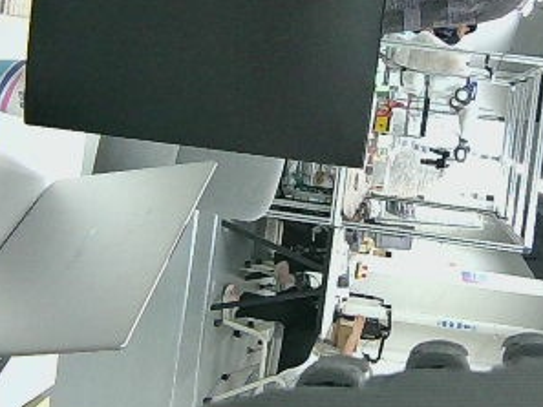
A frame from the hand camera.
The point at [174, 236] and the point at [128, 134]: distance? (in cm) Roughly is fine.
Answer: Estimated: 12 centimetres.
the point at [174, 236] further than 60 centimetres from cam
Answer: yes
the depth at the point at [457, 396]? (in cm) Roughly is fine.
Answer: 11 centimetres or so.
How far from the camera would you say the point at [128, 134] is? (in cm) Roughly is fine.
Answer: The point at [128, 134] sits about 80 centimetres away.
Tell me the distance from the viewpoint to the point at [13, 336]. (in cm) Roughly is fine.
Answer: Estimated at 86 centimetres.
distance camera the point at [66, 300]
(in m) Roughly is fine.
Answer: 0.87 metres from the camera.
